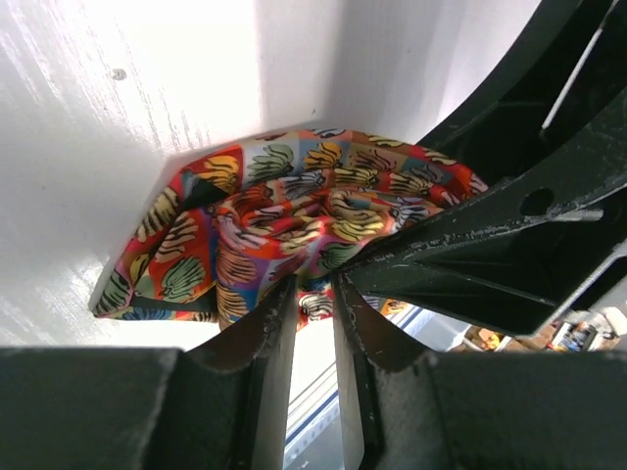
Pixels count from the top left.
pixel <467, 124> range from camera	14.8 cm.
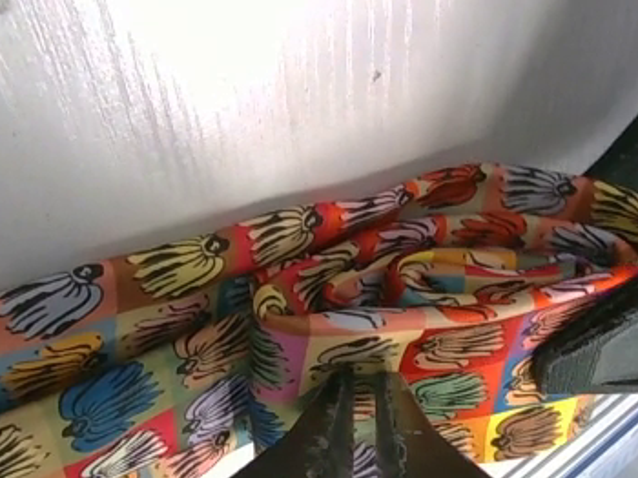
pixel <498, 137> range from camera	17.4 cm.
